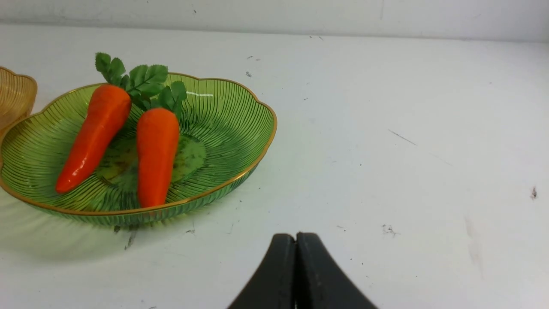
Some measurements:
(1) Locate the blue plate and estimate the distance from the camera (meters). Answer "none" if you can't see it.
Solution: none
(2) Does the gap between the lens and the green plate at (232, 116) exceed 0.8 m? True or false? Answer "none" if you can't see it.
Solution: False.
